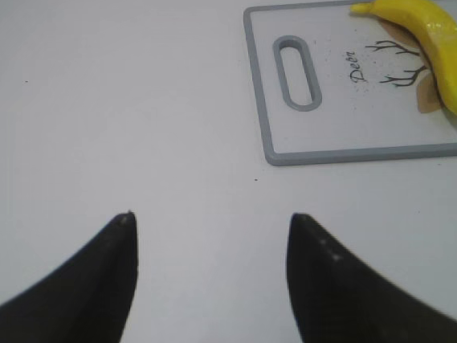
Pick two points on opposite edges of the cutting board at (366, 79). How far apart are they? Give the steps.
True size ≈ 18.7 cm
Endpoints: (255, 88), (431, 75)
Apparent size = √((431 − 255)² + (88 − 75)²) = 176 px
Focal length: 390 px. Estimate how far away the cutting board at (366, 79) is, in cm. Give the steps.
Distance = focal length × true size / apparent size = 390 × 18.7 / 176 = 41.4 cm
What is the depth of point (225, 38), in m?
0.480
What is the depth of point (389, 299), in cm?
7.5
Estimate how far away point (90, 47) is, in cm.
48.2
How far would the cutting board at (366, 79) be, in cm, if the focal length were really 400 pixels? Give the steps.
Distance = focal length × true size / apparent size = 400 × 18.7 / 176 = 42.5 cm
